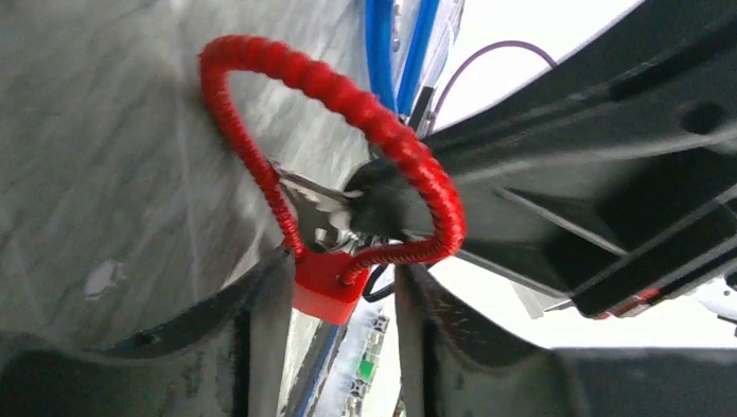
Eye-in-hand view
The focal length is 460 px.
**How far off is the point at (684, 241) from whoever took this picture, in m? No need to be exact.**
0.12

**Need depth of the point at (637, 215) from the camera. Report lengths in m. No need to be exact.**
0.13

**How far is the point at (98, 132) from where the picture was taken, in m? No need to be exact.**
0.07

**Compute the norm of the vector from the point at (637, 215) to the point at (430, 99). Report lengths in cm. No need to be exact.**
36

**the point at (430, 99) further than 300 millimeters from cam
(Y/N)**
Y

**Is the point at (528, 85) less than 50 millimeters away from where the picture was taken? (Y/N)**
N

